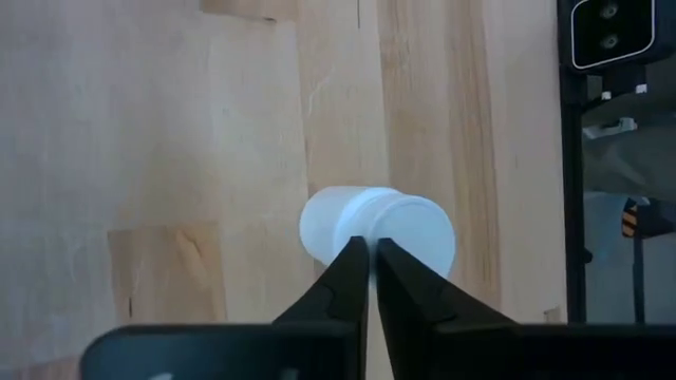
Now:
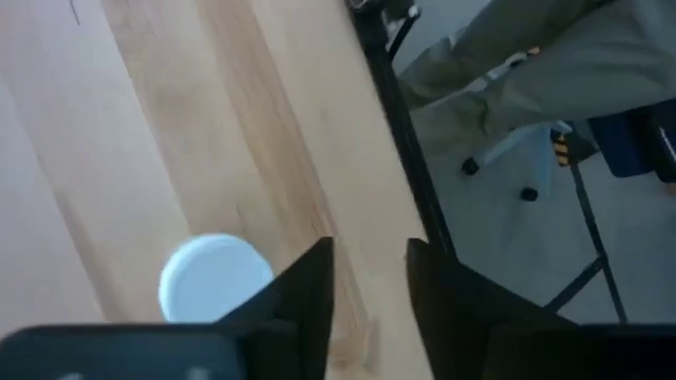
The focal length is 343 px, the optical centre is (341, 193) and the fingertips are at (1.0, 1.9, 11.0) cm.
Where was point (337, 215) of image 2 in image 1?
[504, 259]
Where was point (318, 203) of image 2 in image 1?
[492, 244]
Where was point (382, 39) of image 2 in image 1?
[581, 97]
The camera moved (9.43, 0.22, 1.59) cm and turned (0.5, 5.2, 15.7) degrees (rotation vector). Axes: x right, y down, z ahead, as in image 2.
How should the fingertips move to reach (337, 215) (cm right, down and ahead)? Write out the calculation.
Match in image 1: (504, 259)
Lens distortion: small
With the camera's turn undone = (504, 259) rotated by (-0.5, -5.2, -15.7) degrees = (479, 219)
Disparity in x = 479 - 337 = 142 px
Pixels from centre = 479 - 341 = 138 px
Depth = (focal length × move right - pixels from centre × move ahead) / disparity = (343 × 9.43 - 138 × 1.59) / 142 = (3234.49 - 219.42) / 142 = 3015.07 / 142 = 21.2 cm
Right of the camera = (x - centre x) × depth / focal length = (337 - 341) × 21.2 / 343 = -0.2 cm
Down from the camera = (y - centre y) × depth / focal length = (215 - 193) × 21.2 / 343 = 1.4 cm
From the fingertips = (right, down, depth) - fingertips = (-0.2, 1.4, 21.2) - (1.0, 1.9, 11.0) = (-1.2, -0.5, 10.2) cm
Would the fingertips close on that exact spot? no
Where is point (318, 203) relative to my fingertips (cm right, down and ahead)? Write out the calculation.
Match in image 1: (492, 244)
Lens distortion: small
With the camera's turn undone = (492, 244) rotated by (-0.5, -5.2, -15.7) degrees = (465, 208)
Disparity in x = 465 - 318 = 147 px
Pixels from centre = 465 - 341 = 124 px
Depth = (focal length × move right - pixels from centre × move ahead) / disparity = (343 × 9.43 - 124 × 1.59) / 147 = (3234.49 - 197.16) / 147 = 3037.33 / 147 = 20.7 cm
Right of the camera = (x - centre x) × depth / focal length = (318 - 341) × 20.7 / 343 = -1.4 cm
Down from the camera = (y - centre y) × depth / focal length = (203 - 193) × 20.7 / 343 = 0.6 cm
From the fingertips = (right, down, depth) - fingertips = (-1.4, 0.6, 20.7) - (1.0, 1.9, 11.0) = (-2.4, -1.3, 9.7) cm
Would the fingertips close on that exact spot? no
